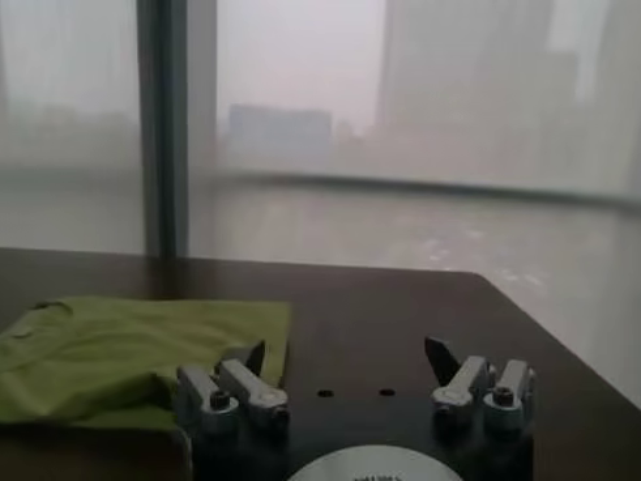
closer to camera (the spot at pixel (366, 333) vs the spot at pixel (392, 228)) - the spot at pixel (366, 333)
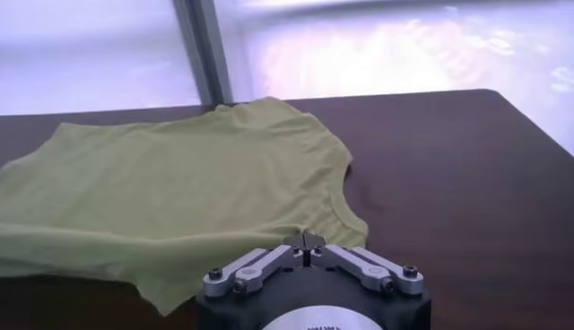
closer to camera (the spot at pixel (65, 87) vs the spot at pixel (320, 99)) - the spot at pixel (320, 99)
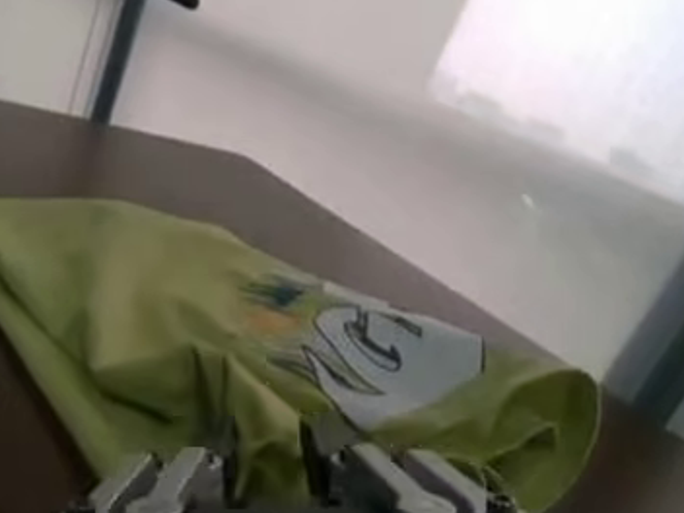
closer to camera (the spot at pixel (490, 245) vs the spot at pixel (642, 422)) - the spot at pixel (642, 422)
